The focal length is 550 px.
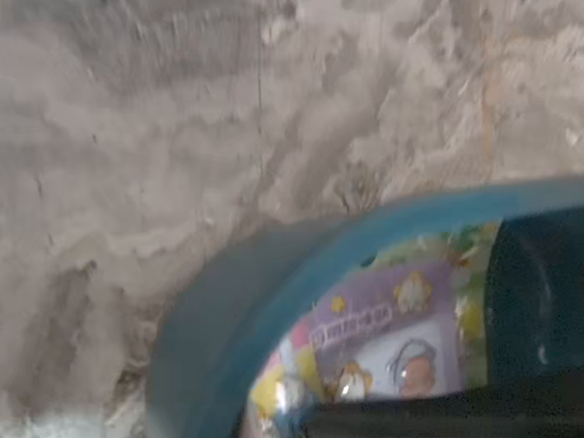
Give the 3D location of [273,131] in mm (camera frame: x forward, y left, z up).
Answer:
(147, 4, 20)

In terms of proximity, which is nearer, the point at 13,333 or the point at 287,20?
the point at 13,333

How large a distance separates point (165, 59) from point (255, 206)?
39mm

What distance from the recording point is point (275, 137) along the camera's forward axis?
5.81 inches

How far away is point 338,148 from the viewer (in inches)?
6.17

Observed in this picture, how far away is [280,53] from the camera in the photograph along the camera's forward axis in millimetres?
146

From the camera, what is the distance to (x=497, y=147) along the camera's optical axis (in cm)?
18.4

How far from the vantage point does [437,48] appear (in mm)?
169

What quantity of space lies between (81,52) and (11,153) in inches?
0.99

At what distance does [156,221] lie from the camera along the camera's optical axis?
135 millimetres

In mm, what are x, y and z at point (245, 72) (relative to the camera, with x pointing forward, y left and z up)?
(142, 11, 33)

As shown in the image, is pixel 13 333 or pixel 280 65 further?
pixel 280 65

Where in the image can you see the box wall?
(193,383)

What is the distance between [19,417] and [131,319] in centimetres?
3.1

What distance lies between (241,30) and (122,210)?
0.050 metres

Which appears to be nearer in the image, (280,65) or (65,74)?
(65,74)

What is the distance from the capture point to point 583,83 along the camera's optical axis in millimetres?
200

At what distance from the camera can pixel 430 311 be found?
165mm
